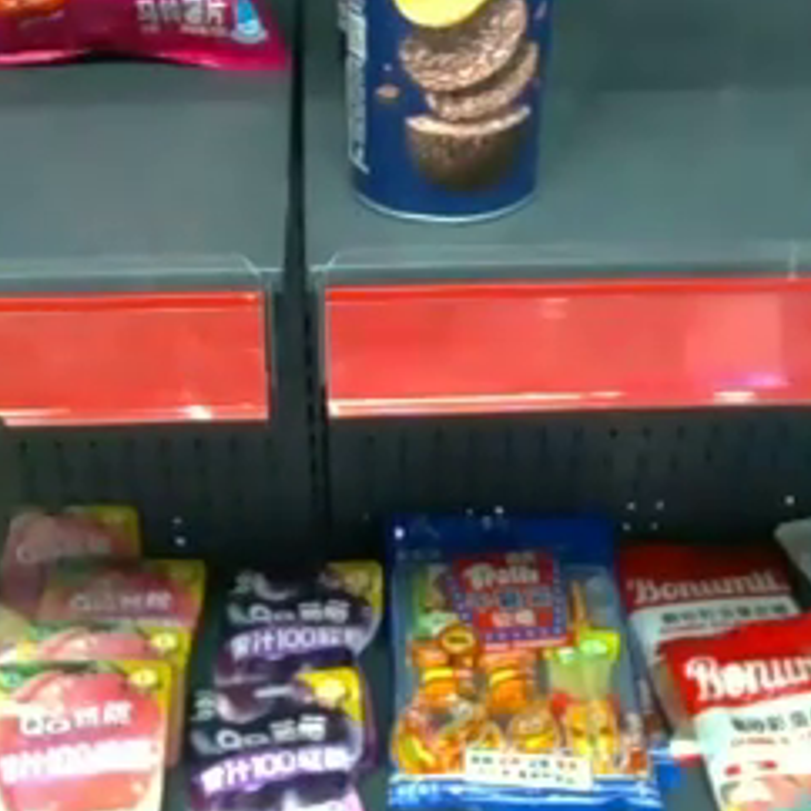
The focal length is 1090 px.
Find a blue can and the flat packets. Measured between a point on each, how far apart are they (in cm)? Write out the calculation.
Blue can: at (444, 58), depth ≈ 32.8 cm
Flat packets: at (517, 678), depth ≈ 68.9 cm
Difference in the image plane ≈ 25.2 cm
Depth difference = 68.9 − 32.8 = 36.1 cm
Total distance = √(difference in the image plane² + depth difference²) = √(25.2² + 36.1²) = 44.0 cm
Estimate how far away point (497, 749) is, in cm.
65.2
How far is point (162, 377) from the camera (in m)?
0.34
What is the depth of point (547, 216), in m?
0.35
